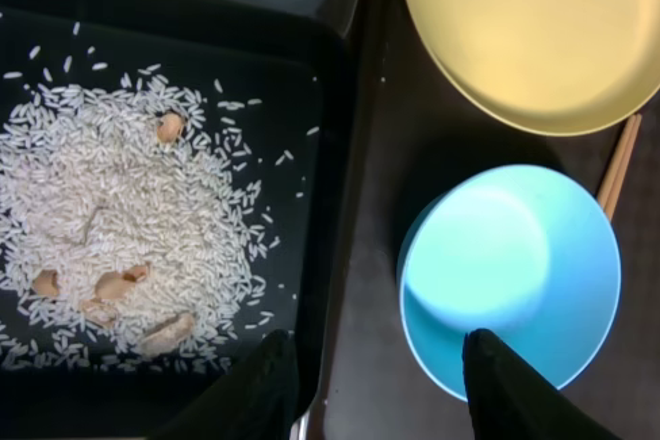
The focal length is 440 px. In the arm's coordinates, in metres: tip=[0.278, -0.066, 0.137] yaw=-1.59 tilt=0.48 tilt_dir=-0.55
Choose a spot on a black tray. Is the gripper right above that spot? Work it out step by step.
Black tray: pixel (275, 56)
Where the gripper would land: (305, 248)
Error right in the image ≈ -0.016 m
Error up in the image ≈ 0.099 m
Image right, in the arm's axes = (cos(yaw), sin(yaw)) = (cos(-1.59), sin(-1.59)) = (-0.019, -1.000)
Image up, in the arm's axes = (-sin(yaw), cos(yaw)) = (1.000, -0.019)
Move = error right × image right + error up × image up = -0.016 × (-0.019, -1.000) + 0.099 × (1.000, -0.019) = (0.099, 0.014) m
New position = tip + move = (0.278, -0.066) + (0.099, 0.014) = (0.377, -0.052) m
Distance to move = √(0.099² + 0.014²) = 0.100 m
Lined up (within 0.02 m)? 0.100 ≥ 0.02, so no
